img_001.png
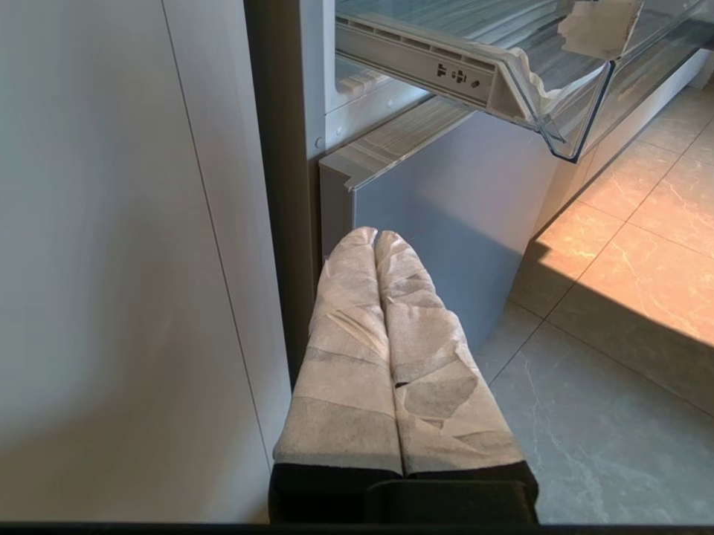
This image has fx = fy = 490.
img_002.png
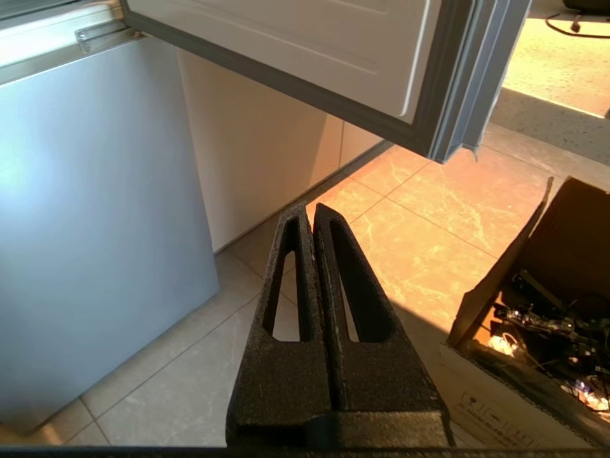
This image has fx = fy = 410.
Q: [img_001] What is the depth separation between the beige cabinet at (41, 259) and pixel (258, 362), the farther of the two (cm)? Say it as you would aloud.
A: Twenty-nine centimetres
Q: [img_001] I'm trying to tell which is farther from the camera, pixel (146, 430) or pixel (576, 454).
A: Pixel (576, 454)
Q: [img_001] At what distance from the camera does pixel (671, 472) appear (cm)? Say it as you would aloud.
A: One hundred five centimetres
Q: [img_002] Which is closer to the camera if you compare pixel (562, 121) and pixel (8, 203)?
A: Pixel (562, 121)
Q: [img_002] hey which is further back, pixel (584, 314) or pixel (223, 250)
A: Pixel (223, 250)
